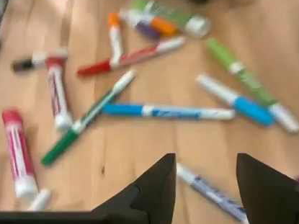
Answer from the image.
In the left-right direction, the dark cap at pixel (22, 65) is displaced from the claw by 23.5cm to the left.
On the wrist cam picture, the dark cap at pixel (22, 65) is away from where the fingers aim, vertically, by 1.6cm up.
